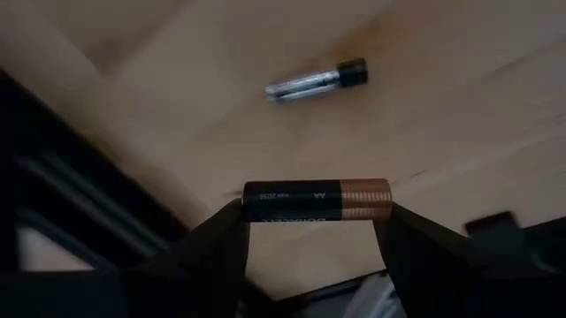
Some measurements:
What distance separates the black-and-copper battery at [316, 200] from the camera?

About 9.0 centimetres

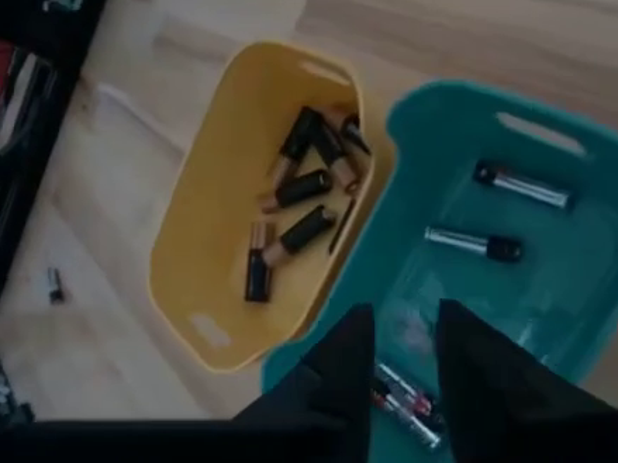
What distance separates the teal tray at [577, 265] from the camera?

About 17.1 centimetres

